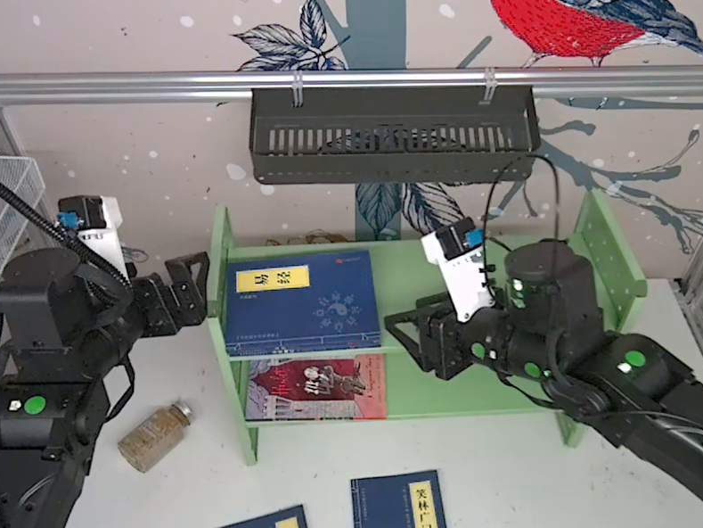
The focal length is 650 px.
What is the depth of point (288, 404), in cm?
90.5
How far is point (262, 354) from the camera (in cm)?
77.5
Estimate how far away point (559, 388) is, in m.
0.529
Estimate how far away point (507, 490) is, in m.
0.960
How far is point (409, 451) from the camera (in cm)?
101.5
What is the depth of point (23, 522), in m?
0.444
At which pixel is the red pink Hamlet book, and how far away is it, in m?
(295, 388), 0.925 m
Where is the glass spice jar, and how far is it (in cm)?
(143, 446), 95.9 cm
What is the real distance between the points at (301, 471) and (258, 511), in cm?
8.6
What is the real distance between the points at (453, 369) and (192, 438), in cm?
53.8
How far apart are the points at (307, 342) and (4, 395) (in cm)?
34.9
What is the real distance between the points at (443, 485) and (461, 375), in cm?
36.8
